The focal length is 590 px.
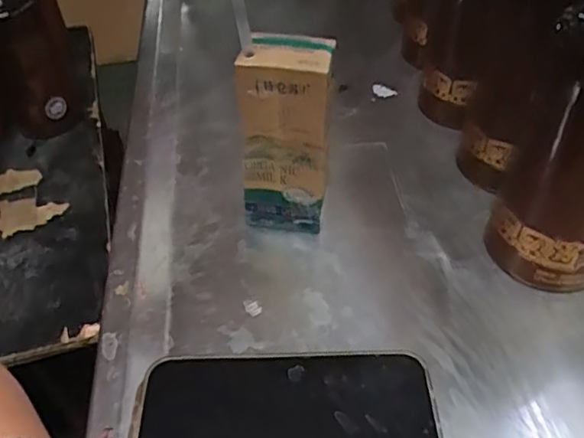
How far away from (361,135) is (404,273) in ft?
0.48

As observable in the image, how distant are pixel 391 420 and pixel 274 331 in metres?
0.09

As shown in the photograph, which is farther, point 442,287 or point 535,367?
point 442,287

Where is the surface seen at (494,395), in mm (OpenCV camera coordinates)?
(114, 99, 330)

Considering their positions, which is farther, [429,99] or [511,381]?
[429,99]

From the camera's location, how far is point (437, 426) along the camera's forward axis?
11.95 inches

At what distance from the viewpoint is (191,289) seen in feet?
1.25

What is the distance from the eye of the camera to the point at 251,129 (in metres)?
0.37

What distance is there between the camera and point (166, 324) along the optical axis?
1.183 ft

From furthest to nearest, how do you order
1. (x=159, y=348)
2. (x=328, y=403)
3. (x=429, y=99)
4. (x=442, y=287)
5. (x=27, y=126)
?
(x=27, y=126) > (x=429, y=99) > (x=442, y=287) > (x=159, y=348) > (x=328, y=403)

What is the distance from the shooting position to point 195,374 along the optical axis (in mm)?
330

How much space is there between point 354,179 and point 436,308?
0.417 ft

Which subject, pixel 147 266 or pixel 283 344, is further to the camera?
pixel 147 266

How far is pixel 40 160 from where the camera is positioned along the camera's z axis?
641 mm

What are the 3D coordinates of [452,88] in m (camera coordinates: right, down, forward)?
(0.131, -0.106, 0.478)

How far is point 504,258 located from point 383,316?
9.5cm

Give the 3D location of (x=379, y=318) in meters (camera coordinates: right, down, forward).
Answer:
(0.055, 0.062, 0.366)

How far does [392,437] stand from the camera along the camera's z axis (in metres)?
0.30

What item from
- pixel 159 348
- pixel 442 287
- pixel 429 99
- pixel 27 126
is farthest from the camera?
pixel 27 126

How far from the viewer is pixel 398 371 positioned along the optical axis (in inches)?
12.85

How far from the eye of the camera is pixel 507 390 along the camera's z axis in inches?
13.04

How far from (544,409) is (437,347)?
0.213 feet

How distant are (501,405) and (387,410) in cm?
6.8
